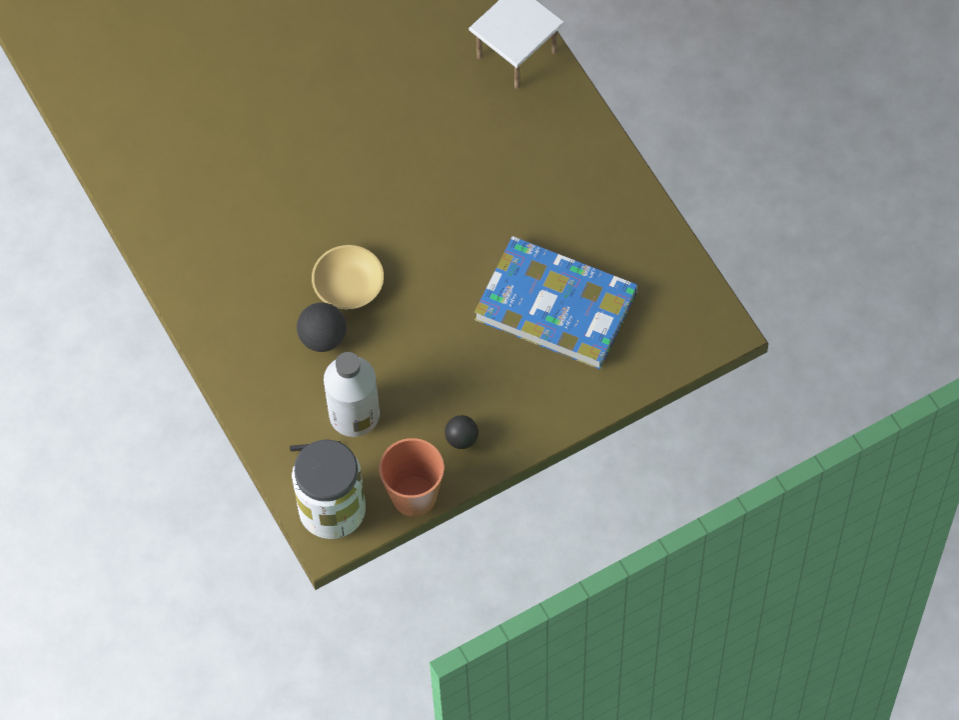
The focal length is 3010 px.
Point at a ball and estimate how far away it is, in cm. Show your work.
Pixel: (321, 327)
Edge pixels: (297, 327), (346, 327)
Apparent span = 346 − 297 = 49 px
Actual span ≈ 6.2 cm
Depth = focal length × actual span / apparent span = 3010 × 6.2 / 49 = 380.9 cm
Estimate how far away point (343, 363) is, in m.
3.694
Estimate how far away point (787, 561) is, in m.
3.355
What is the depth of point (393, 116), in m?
4.016
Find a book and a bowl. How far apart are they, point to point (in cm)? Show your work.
Book: pixel (555, 302), depth ≈ 386.6 cm
Bowl: pixel (348, 277), depth ≈ 390.9 cm
Offset across the image ≈ 27.1 cm
Depth offset = 390.9 − 386.6 = 4.3 cm
Straight-line distance = √(offset across the image² + depth offset²) = √(27.1² + 4.3²) = 27.4 cm
